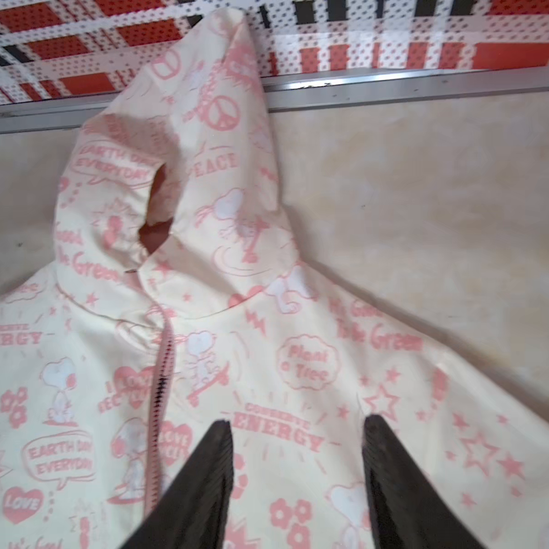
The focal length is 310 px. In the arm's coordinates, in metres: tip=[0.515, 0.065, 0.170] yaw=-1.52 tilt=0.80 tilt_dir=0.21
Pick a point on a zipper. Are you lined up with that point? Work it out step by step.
Zipper: pixel (164, 368)
Spot straight below the gripper: (325, 409)
Offset right in the image ≈ -0.138 m
Offset up in the image ≈ 0.027 m
Image right, in the arm's axes = (cos(yaw), sin(yaw)) = (cos(-1.52), sin(-1.52)) = (0.051, -0.999)
Image up, in the arm's axes = (-sin(yaw), cos(yaw)) = (0.999, 0.051)
Move = offset right · image right + offset up · image up = -0.138 · (0.051, -0.999) + 0.027 · (0.999, 0.051) = (0.020, 0.139) m
Target = tip + move = (0.515, 0.065) + (0.020, 0.139) = (0.535, 0.204) m
Length of the move = √(0.020² + 0.139²) = 0.140 m
Lined up (within 0.02 m)? 0.140 ≥ 0.02, so no
